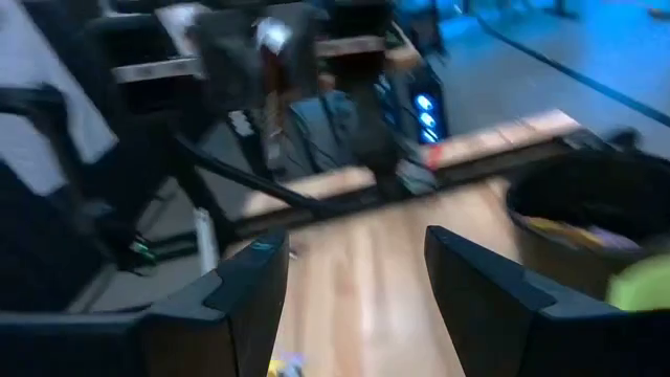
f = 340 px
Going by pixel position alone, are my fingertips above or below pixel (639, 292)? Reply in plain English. In the shot, the fingertips are above pixel (639, 292).
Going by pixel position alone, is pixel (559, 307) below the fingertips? Yes.
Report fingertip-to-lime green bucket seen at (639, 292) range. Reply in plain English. Estimated at 34.1 cm.
